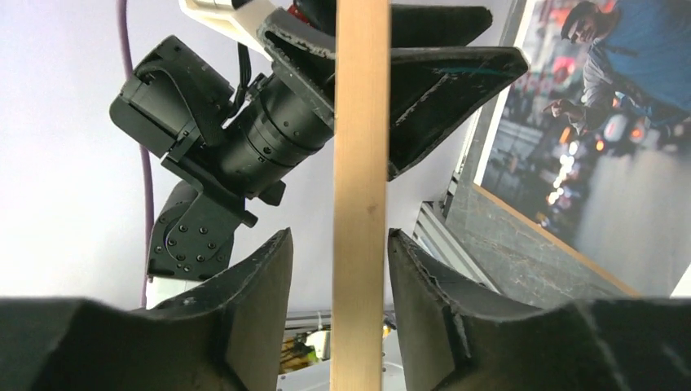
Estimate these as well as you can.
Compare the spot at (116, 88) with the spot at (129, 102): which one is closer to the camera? The spot at (129, 102).
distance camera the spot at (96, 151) Around 50.7cm.
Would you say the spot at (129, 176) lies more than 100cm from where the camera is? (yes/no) no
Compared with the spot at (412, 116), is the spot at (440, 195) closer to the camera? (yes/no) no
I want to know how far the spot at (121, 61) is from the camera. That's 46.5cm.
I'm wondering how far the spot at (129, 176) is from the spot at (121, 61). Around 16.7cm.
